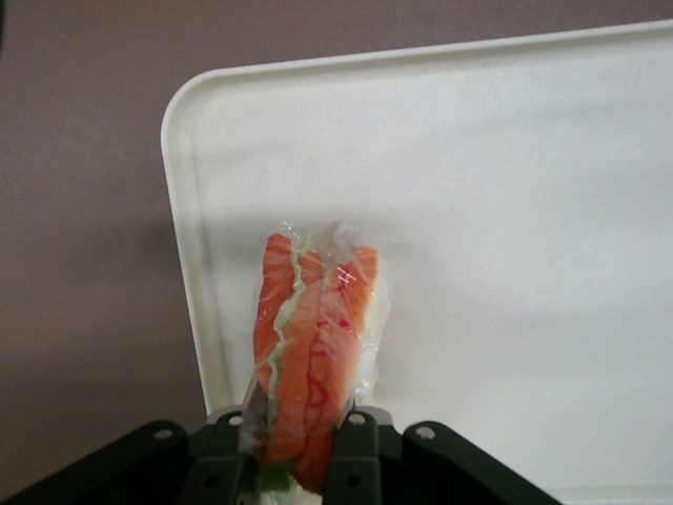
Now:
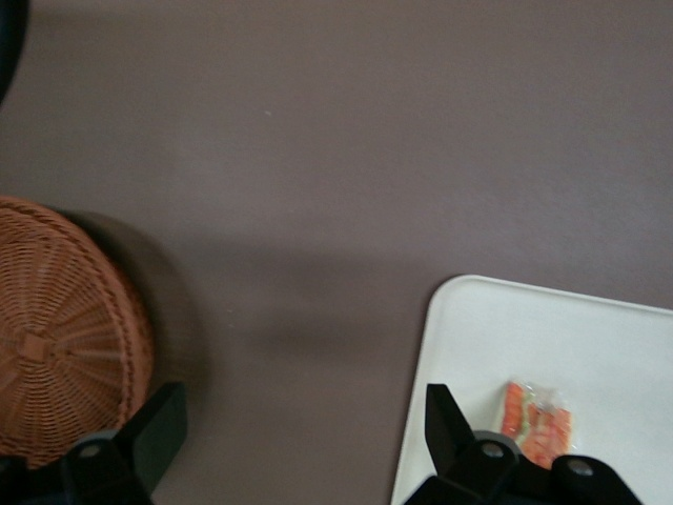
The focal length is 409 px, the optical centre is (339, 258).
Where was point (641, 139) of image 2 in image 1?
out of view
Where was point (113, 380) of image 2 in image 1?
out of view
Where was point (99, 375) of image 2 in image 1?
out of view
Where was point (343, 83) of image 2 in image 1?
out of view
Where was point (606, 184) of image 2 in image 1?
out of view
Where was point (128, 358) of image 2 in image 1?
out of view
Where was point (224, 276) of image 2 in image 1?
out of view
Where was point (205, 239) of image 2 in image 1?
out of view
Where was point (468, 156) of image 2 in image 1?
out of view
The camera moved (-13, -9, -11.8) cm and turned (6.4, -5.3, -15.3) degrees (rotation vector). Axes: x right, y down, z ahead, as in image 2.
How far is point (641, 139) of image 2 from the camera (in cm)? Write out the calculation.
Match in image 1: out of view, so can't triangulate
Depth by eye ≈ 30.9 cm
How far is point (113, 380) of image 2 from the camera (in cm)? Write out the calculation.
Match in image 1: out of view, so can't triangulate
Depth by eye ≈ 39.1 cm
